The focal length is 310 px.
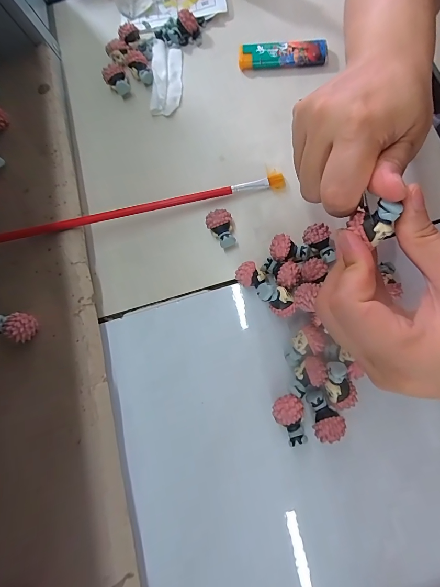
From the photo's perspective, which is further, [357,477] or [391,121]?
[357,477]

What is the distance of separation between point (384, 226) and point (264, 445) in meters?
0.166

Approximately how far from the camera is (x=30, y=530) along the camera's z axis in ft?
0.747

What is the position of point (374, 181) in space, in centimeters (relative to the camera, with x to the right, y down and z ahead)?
(7.2, -5.3, 12.7)

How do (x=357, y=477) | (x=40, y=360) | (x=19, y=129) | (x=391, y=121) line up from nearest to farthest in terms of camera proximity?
(x=391, y=121), (x=357, y=477), (x=40, y=360), (x=19, y=129)

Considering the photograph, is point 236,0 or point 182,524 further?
point 236,0

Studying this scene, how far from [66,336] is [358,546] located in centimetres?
23.3

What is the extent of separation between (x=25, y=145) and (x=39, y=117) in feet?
0.094

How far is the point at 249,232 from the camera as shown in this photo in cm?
23.8

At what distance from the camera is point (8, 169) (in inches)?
10.29

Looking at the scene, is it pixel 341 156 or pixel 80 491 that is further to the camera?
pixel 80 491

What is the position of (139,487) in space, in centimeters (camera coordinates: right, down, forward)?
(-4.9, 12.0, 23.1)

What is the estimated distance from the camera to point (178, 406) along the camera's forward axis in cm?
23.6

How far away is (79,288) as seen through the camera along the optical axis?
24.0 centimetres

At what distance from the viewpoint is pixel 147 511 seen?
0.230 m

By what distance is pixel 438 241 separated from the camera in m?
0.124

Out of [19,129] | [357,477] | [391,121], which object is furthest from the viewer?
[19,129]

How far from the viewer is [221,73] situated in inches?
10.11

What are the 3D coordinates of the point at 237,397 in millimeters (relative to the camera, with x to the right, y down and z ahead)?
(15, 67, 227)

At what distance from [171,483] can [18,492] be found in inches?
3.71

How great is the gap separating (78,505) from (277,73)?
0.354 metres

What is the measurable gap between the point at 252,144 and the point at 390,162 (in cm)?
14.9

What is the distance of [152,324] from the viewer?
0.246 meters
